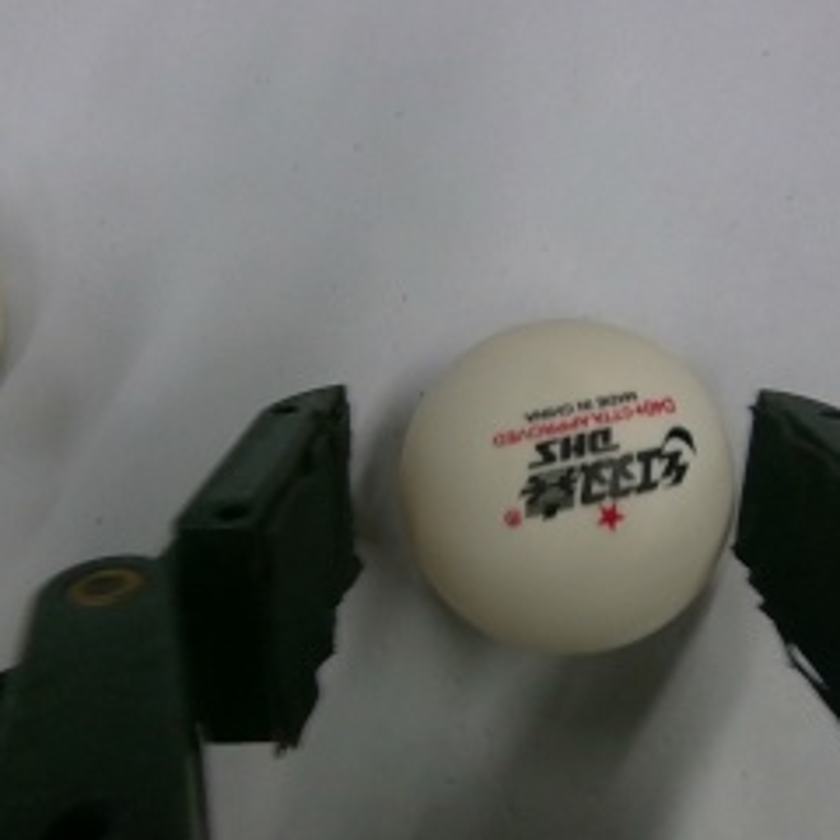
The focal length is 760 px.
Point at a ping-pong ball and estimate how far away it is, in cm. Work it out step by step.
Position in the image: (565, 449)
Edges: (404, 488), (733, 488)
Apparent size = 733 - 404 = 329 px
True size ≈ 3.5 cm
Distance from the camera = focal length × true size / apparent size = 760 × 3.5 / 329 = 8.1 cm
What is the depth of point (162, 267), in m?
0.12
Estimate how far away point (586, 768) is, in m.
0.11
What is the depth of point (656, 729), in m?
0.11
